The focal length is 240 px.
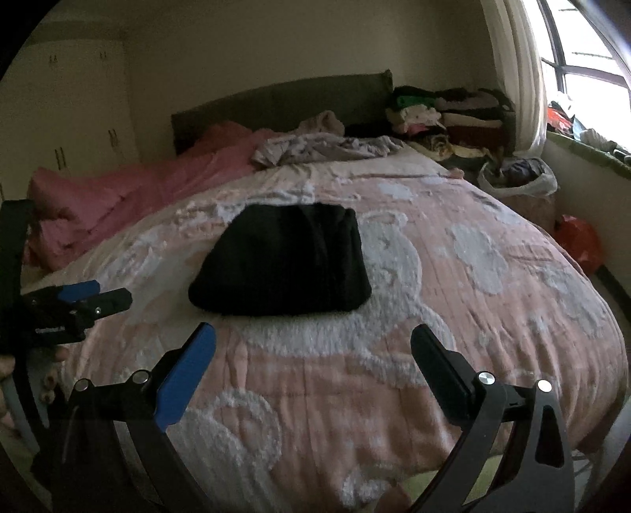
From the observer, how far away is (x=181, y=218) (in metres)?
0.62

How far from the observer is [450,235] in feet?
1.14

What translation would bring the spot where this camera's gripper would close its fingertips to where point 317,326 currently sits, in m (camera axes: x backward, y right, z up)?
(-0.112, 0.003, -0.033)

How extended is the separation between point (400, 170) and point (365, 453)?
2.730 ft

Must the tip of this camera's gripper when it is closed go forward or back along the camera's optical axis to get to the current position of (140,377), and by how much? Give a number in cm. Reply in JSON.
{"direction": "back", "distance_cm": 6.8}

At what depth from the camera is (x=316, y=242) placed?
0.888ft

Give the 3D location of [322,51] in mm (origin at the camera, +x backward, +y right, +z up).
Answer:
(-1647, 82, 1932)

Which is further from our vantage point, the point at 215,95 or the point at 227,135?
the point at 215,95

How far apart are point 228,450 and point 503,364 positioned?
0.845 ft

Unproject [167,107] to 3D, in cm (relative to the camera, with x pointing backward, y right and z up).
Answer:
(-190.1, -160.0, 165.9)

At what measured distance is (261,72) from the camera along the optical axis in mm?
1773

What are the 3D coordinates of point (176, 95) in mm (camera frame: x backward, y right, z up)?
(-1843, -1472, 1754)

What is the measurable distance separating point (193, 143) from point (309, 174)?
68.74 inches

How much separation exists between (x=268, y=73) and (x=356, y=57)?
0.85m

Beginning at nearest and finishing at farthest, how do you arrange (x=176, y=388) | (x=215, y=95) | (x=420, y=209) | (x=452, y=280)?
(x=176, y=388)
(x=452, y=280)
(x=420, y=209)
(x=215, y=95)

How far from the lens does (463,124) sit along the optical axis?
1.26 metres

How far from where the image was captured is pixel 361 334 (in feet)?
0.74

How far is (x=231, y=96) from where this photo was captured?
180.4cm

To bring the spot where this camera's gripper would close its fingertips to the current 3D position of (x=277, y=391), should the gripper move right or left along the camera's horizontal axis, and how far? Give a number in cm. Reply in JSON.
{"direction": "left", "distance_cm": 3.3}

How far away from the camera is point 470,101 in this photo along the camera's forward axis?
1226mm

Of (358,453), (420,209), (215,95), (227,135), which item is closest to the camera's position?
(358,453)

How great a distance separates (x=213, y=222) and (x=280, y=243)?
0.29 metres

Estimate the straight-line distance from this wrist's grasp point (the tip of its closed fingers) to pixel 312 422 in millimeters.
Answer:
102

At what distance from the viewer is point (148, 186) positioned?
33.86 inches

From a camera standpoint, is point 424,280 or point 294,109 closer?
point 424,280

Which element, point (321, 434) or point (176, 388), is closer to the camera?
point (176, 388)

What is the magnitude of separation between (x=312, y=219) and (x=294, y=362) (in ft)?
0.60
